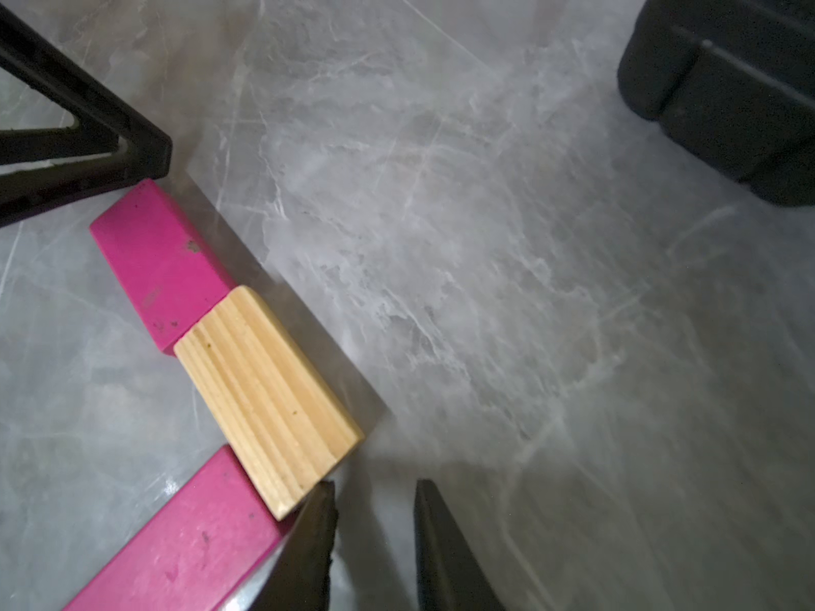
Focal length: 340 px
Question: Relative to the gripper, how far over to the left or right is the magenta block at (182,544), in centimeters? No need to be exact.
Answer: 5 to the left

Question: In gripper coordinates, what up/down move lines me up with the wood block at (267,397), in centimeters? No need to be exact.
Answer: 2 up

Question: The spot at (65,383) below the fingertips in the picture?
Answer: no

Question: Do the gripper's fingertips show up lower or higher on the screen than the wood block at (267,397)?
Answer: lower

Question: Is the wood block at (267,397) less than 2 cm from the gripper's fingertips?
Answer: no

